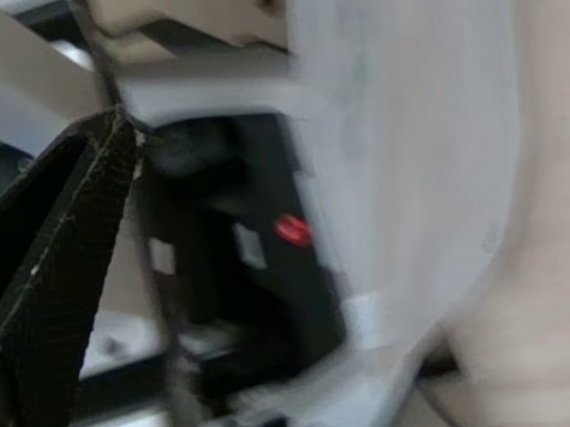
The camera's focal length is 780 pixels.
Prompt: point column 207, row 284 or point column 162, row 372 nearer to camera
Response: Point column 162, row 372

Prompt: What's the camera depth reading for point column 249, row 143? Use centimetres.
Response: 90.6 cm

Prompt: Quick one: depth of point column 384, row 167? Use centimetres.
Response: 27.8 cm

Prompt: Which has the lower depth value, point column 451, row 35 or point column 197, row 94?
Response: Point column 451, row 35

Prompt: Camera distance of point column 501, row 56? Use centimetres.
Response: 27.5 cm

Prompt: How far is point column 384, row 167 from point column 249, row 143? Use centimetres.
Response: 63.6 cm

